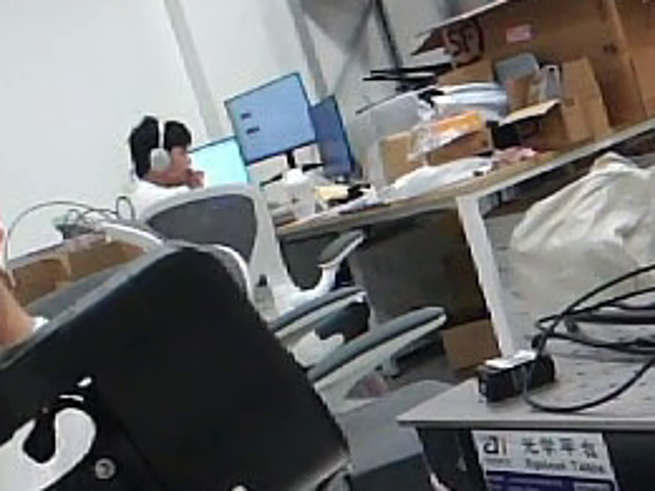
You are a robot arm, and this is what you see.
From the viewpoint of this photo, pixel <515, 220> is 3.56 m away.
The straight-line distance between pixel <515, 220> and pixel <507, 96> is 0.37 m.
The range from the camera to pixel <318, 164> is 4.44 m.
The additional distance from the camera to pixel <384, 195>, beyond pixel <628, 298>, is 2.84 m.
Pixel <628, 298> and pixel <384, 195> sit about 2.85 m from each other.
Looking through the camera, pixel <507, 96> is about 3.65 m away.
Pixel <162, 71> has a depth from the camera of 4.51 m.
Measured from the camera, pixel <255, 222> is 3.59 m away.
